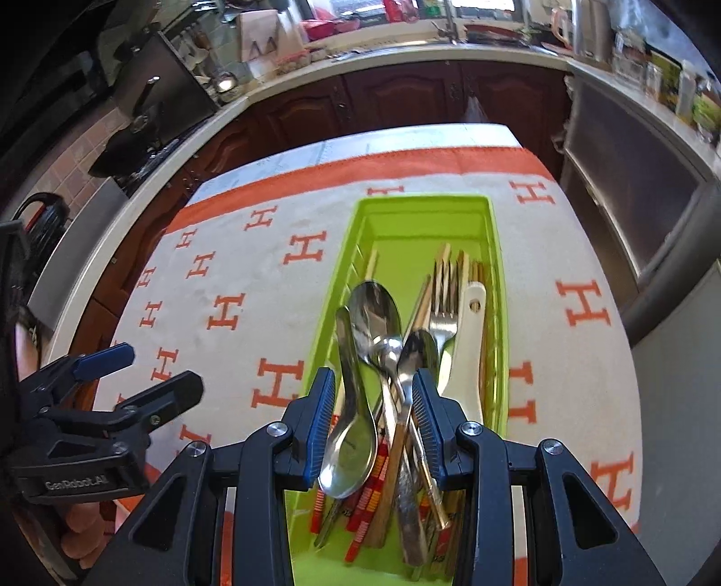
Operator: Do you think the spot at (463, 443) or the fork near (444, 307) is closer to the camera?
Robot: the spot at (463, 443)
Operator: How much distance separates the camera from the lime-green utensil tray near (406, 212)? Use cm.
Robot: around 23.8 cm
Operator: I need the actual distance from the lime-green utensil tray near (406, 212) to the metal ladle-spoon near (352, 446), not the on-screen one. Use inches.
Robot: around 7.7 in
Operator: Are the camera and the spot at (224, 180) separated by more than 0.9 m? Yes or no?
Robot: no
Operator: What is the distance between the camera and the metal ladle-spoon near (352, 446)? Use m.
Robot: around 0.148 m
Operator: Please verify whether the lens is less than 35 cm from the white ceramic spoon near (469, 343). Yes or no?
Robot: yes
